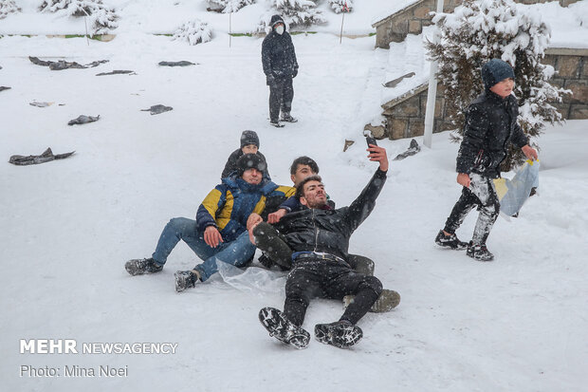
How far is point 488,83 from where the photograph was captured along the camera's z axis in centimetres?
430

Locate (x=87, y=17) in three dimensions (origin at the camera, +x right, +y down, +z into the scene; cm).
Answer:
(-739, -639, 1745)

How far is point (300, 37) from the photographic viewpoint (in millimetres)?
15648

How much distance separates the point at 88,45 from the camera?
1655 cm

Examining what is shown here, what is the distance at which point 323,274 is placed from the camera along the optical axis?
3658 millimetres

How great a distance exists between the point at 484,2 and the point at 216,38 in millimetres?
11777

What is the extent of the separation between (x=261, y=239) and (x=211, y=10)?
16435 mm

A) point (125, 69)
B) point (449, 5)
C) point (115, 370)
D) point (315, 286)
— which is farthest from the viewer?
point (125, 69)

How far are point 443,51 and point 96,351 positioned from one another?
5510 millimetres

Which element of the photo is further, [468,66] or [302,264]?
[468,66]

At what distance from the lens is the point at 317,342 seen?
3.04 metres

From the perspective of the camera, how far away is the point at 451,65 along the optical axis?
642cm

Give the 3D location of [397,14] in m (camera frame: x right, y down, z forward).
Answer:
(2.39, -4.18, 11.23)

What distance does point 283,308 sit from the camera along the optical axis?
357 cm

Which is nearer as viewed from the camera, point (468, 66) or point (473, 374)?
point (473, 374)

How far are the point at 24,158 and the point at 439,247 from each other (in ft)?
21.1

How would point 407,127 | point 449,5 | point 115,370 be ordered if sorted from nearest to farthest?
point 115,370 → point 407,127 → point 449,5

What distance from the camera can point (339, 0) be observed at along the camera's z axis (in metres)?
16.7

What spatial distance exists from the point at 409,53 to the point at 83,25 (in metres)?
13.2

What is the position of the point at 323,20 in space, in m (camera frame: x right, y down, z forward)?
(0.98, -5.78, 16.03)

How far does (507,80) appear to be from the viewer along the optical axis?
166 inches

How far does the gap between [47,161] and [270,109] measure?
4149 mm
